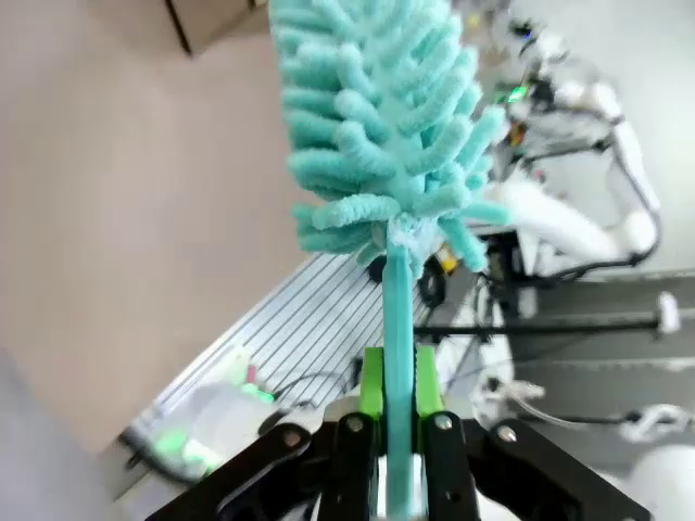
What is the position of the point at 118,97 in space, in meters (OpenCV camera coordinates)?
(-0.290, -0.213, 0.406)

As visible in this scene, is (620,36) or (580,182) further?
(580,182)

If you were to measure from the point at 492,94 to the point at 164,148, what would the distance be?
2.15 meters

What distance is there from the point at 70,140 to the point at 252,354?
1.654ft

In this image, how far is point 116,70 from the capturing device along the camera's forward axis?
1.312 feet

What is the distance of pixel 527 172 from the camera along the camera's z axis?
244.6 cm

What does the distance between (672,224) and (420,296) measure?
3.46m

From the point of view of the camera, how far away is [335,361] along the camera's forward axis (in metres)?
0.91

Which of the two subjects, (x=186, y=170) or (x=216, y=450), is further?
(x=216, y=450)

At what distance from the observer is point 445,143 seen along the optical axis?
120 mm

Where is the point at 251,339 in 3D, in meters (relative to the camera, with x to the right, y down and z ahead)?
(-0.186, 0.139, 0.728)

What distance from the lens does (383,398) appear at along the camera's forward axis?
124 millimetres

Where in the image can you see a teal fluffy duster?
[380, 121]

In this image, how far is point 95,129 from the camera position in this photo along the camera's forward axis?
1.260 feet

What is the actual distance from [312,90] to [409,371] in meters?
0.10

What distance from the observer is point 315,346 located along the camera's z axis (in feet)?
2.82

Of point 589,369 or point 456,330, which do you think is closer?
point 456,330

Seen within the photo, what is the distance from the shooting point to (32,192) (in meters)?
0.33
